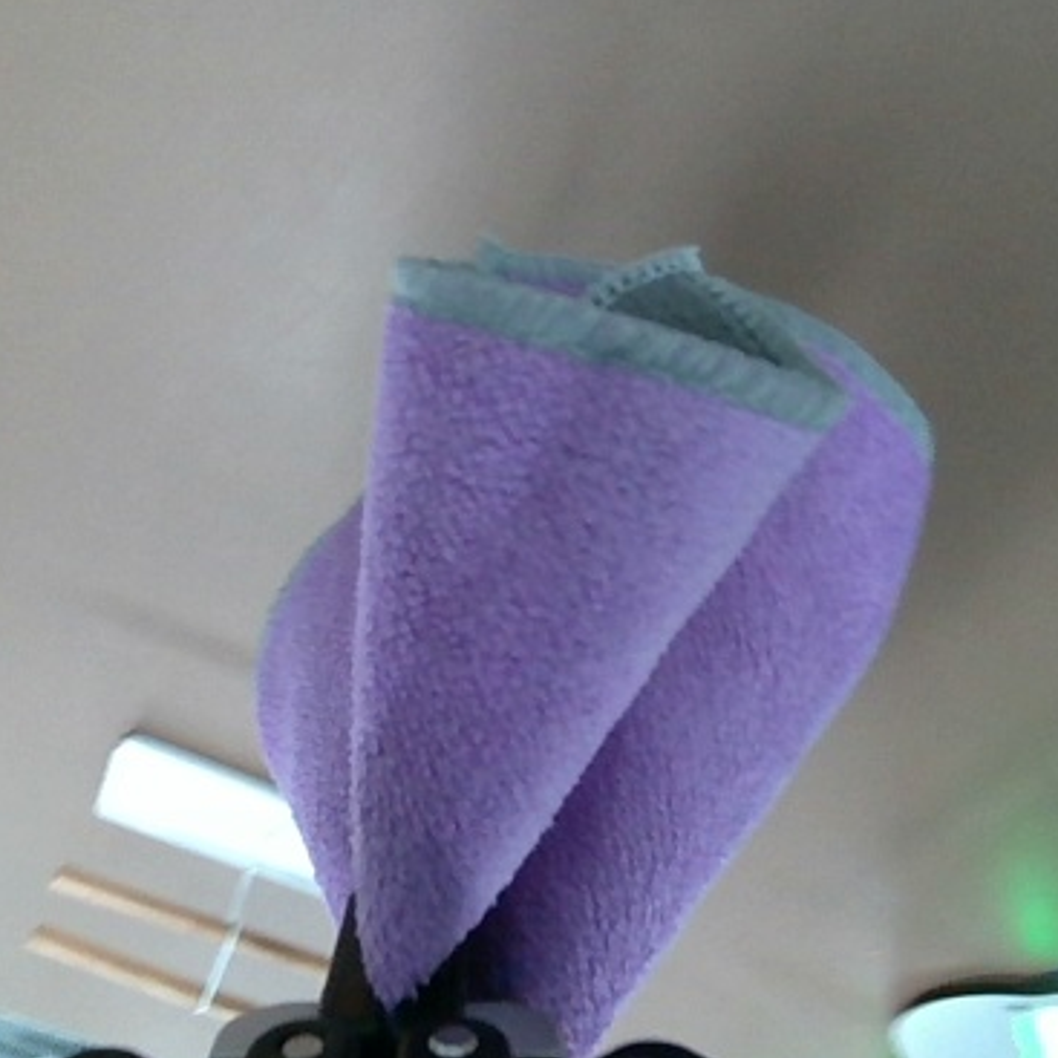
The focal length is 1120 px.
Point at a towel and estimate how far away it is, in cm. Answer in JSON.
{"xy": [601, 595], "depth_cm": 12.6}
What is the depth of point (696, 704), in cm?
14.6
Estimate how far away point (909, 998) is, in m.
0.792
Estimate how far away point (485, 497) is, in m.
0.126
